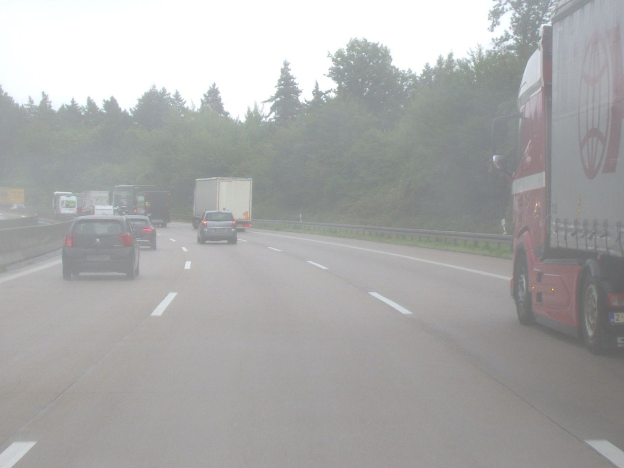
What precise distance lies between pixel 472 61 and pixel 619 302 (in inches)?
2436

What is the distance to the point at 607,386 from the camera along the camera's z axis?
14032mm

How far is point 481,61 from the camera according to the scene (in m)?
75.3

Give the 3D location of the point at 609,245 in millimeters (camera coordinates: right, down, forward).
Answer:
(2951, 110, 14260)

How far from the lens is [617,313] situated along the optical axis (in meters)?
14.7

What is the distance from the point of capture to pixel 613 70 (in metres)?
14.8

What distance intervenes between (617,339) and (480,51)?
207ft

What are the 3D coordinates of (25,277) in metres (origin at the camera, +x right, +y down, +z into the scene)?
(-6.53, 0.98, 32.78)

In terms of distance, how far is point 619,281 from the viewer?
46.6 ft

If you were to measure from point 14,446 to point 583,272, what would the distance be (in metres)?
6.78

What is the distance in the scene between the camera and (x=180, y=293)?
2596 cm

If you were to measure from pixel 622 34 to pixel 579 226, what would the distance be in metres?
2.47

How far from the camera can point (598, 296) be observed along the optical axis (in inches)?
615

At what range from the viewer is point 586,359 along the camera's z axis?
48.8ft

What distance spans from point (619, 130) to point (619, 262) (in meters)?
1.99

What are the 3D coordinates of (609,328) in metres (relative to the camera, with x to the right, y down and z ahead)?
(2.94, 0.93, 14.25)

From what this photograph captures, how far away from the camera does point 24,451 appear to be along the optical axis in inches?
359

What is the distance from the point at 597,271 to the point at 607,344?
1776 millimetres
